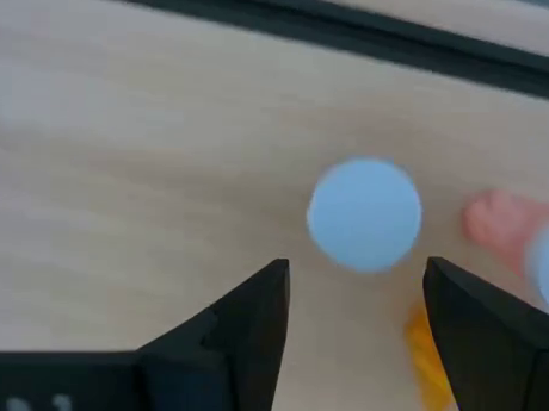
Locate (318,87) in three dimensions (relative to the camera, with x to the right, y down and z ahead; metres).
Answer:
(0.018, -0.048, 0.157)

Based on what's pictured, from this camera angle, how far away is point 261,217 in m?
0.17

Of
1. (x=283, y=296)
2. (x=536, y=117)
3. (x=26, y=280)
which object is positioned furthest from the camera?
(x=26, y=280)

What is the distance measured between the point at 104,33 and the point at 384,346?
0.591 feet

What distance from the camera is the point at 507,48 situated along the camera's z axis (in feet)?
0.49

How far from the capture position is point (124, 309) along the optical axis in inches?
7.34

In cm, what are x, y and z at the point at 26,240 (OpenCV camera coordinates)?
(-11.3, 1.6, 18.9)

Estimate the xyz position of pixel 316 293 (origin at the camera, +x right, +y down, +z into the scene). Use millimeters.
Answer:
(19, 39, 171)

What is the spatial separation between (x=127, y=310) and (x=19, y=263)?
5.5 cm

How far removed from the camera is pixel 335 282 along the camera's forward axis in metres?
0.17

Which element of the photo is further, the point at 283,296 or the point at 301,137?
the point at 301,137

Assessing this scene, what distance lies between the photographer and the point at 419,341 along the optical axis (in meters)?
0.16

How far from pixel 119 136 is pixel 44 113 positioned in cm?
3.4

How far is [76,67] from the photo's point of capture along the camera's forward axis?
6.75 inches

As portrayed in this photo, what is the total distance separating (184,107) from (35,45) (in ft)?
0.22

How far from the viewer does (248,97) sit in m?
0.16

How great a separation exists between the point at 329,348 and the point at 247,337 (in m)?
0.12

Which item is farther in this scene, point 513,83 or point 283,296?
point 513,83

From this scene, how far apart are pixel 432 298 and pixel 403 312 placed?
0.08m

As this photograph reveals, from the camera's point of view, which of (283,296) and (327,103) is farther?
(327,103)

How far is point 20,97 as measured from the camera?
0.18 meters

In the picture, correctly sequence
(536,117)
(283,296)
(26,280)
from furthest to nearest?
(26,280) > (536,117) > (283,296)

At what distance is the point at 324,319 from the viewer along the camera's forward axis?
0.17m
